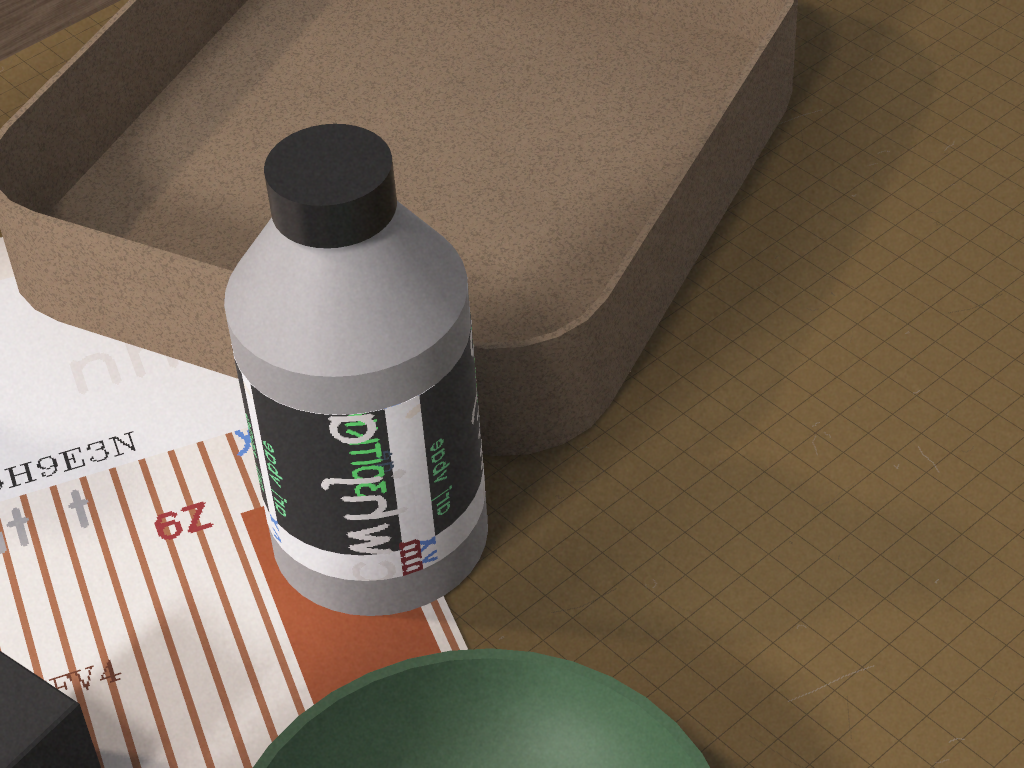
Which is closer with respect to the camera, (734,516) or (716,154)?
(734,516)

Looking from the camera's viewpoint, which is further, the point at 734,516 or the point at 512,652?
the point at 734,516

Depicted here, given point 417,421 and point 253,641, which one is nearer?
point 417,421

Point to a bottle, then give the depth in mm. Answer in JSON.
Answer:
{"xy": [358, 381], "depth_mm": 485}

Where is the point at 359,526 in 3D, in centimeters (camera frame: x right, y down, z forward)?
(-3.9, 3.6, 52.2)

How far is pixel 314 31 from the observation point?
2.401 feet

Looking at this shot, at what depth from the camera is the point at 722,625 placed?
21.35 inches

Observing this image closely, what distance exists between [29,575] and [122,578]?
0.026 metres

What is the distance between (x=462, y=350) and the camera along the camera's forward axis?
0.505 metres

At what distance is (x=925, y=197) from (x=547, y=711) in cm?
24.5

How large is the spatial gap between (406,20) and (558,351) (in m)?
0.217

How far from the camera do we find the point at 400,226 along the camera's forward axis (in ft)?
1.596

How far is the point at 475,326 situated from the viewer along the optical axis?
0.621 m

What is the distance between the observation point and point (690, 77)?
2.306ft

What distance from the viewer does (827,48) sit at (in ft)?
2.356

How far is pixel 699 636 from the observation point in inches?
21.26

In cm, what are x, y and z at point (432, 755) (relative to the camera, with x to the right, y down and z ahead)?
(-2.0, 9.2, 50.4)

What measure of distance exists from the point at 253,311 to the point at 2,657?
0.102 meters
